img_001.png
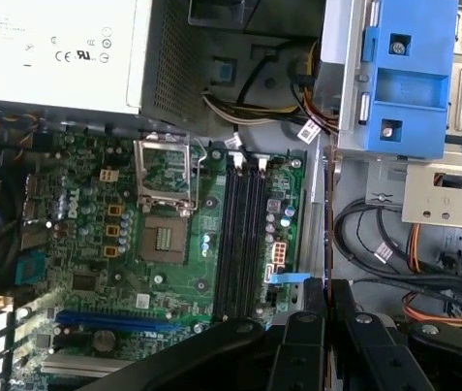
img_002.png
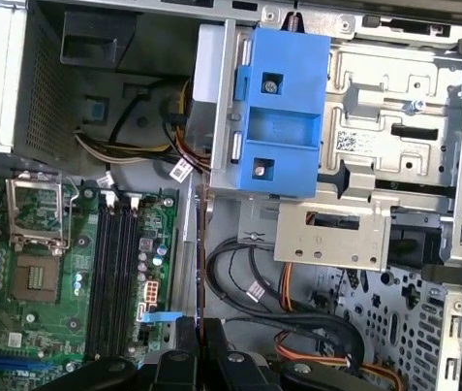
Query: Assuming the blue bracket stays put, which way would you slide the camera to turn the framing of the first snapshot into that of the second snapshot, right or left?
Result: right
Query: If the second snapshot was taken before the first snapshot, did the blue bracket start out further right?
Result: no
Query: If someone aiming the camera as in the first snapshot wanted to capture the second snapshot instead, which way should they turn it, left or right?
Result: right
